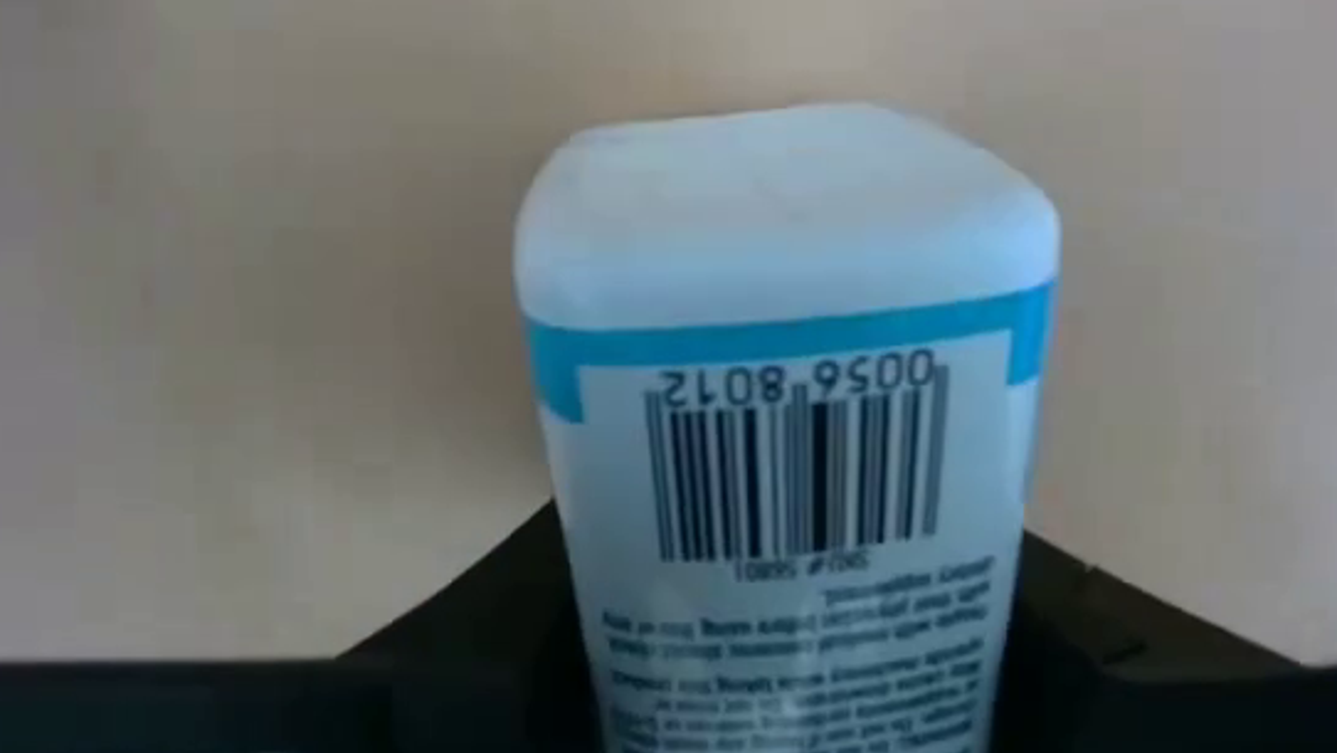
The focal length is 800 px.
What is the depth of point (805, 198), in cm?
5.9
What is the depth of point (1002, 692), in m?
0.070
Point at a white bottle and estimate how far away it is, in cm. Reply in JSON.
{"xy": [785, 265], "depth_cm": 5.5}
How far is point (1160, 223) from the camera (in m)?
0.106
